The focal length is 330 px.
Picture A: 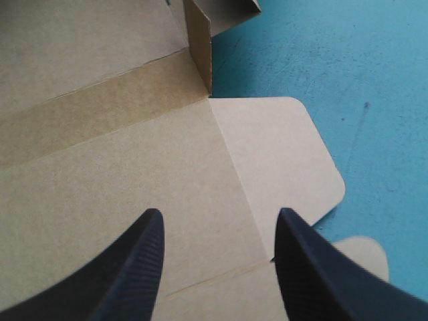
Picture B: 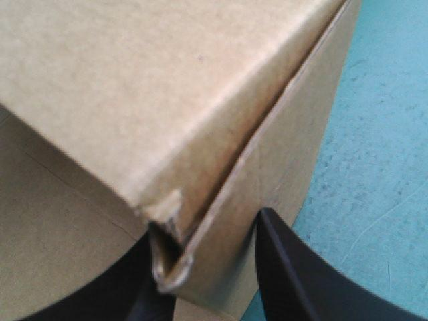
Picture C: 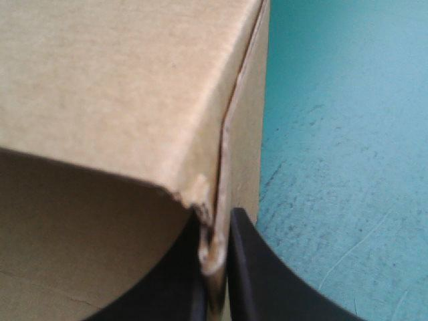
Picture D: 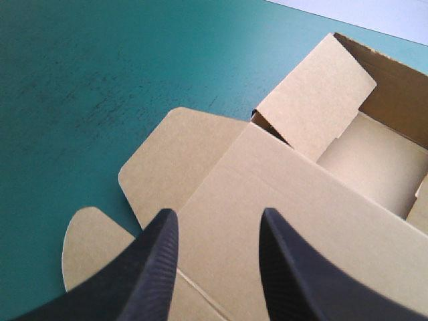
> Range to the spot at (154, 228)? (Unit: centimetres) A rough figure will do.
10
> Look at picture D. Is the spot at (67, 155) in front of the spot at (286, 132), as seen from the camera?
No
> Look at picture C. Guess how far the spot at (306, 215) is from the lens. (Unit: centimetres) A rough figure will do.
27
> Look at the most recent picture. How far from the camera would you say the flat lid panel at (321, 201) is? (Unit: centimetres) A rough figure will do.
34
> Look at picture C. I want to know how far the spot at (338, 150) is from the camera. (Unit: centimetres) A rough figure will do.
30
